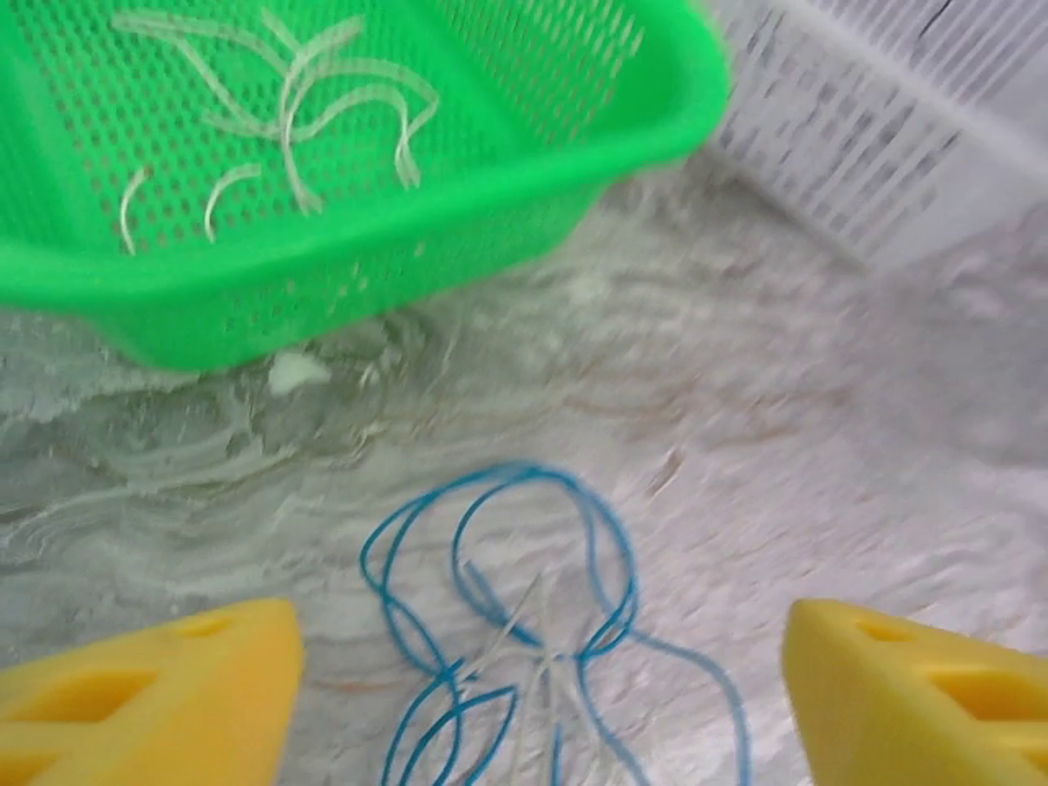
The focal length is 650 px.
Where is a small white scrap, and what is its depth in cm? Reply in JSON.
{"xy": [292, 369], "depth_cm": 23.9}
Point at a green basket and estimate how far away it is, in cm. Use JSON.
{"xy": [565, 94], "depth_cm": 28.9}
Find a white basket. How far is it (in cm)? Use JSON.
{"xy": [889, 118], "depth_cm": 26.7}
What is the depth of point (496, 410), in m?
0.251
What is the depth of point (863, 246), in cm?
32.8
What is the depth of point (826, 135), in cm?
29.5
